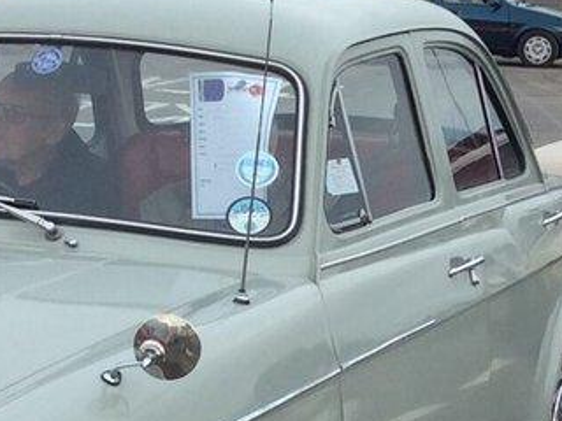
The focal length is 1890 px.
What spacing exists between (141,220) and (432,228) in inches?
34.8

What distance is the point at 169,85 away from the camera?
4.82 metres

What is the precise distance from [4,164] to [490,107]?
1724 millimetres

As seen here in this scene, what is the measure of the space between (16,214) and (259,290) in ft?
2.33

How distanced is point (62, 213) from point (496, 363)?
1321 mm

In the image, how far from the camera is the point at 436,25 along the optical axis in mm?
5609

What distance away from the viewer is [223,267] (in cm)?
437

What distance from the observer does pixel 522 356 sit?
214 inches

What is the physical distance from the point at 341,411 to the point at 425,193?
3.53 ft

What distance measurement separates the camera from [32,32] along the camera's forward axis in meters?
4.95

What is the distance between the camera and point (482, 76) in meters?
5.88

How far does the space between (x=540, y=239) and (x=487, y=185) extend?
240 millimetres

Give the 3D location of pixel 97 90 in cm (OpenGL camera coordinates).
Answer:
(-46, 30, -484)

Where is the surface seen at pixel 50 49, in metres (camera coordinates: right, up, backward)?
(-0.59, 0.41, -4.91)

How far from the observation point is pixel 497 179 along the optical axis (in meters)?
5.71

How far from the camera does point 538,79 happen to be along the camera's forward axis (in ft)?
79.9

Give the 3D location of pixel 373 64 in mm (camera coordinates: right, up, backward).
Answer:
(248, 394, -5088)

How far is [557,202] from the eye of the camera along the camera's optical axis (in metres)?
5.98
